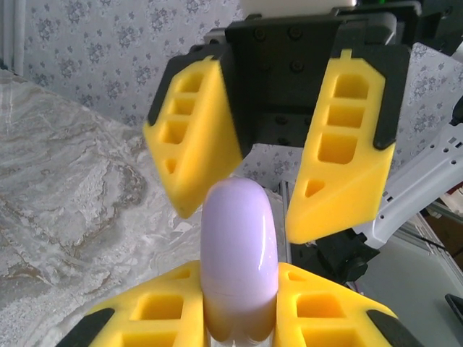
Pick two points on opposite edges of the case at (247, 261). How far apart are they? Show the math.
True size ≈ 1.9 cm
Edges: (200, 261), (278, 261)
Apparent size = 278 - 200 = 78 px
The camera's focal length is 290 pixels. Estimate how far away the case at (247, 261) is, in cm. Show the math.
Distance = focal length * true size / apparent size = 290 * 1.9 / 78 = 7.1 cm
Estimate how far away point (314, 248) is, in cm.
57.1
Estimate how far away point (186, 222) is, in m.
0.497
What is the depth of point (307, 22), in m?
0.117
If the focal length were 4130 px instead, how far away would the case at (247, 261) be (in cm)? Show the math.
Distance = focal length * true size / apparent size = 4130 * 1.9 / 78 = 100.6 cm
